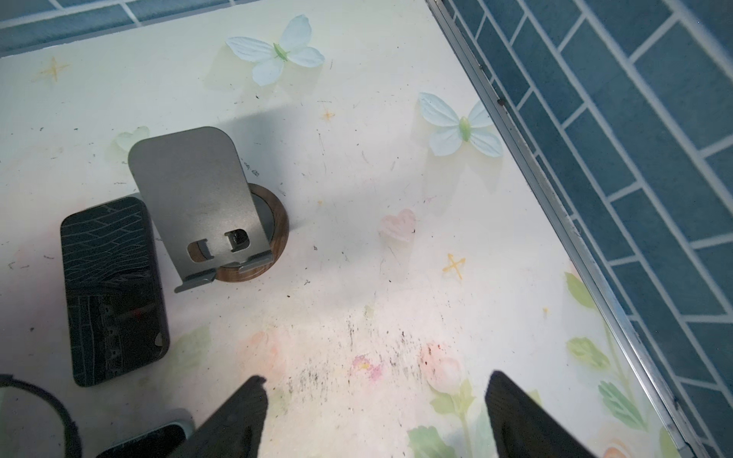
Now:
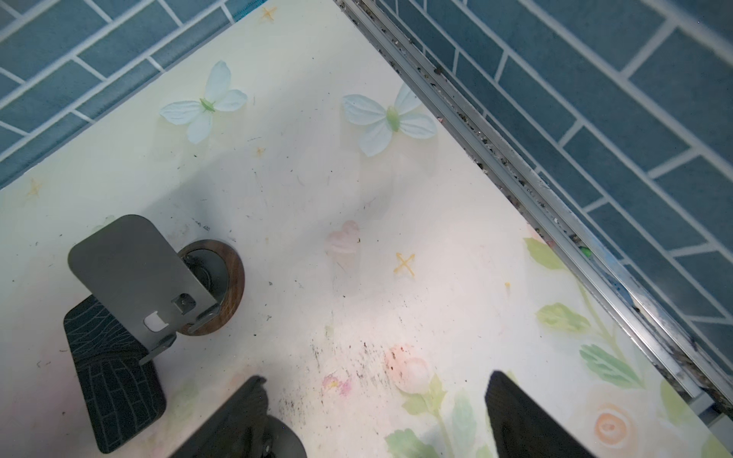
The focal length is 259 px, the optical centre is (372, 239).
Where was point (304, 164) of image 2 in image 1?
[371, 142]
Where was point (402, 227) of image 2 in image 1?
[458, 231]
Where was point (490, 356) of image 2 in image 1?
[520, 373]
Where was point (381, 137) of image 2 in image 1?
[451, 142]
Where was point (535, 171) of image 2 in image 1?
[570, 217]
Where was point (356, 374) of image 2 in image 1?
[389, 361]
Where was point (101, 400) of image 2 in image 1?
[88, 324]
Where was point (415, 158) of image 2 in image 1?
[479, 171]
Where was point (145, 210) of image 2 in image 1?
hidden
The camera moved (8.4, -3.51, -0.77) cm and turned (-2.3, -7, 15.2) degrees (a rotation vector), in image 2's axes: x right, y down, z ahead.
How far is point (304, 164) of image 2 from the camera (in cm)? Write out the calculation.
Same point in image 1: (371, 142)
Lens distortion: small
Corrected for the turn = (371, 142) rotated by (2.3, 7, -15.2) degrees = (375, 130)
Parallax in x = 375 - 304 = 71 px
Pixels from centre = 375 - 372 = 3 px
Depth = (focal length · move right - pixels from centre · move ahead) / parallax = (259 · 8.4 - 3 · (-0.77)) / 71 = (2175.6 - (-2.31)) / 71 = 2177.91 / 71 = 30.7 cm
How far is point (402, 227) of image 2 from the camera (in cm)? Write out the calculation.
Same point in image 1: (458, 231)
Lens distortion: small
Corrected for the turn = (458, 231) rotated by (2.3, 7, -15.2) degrees = (488, 192)
Parallax in x = 488 - 402 = 86 px
Pixels from centre = 488 - 372 = 116 px
Depth = (focal length · move right - pixels from centre · move ahead) / parallax = (259 · 8.4 - 116 · (-0.77)) / 86 = (2175.6 - (-89.32)) / 86 = 2264.92 / 86 = 26.3 cm
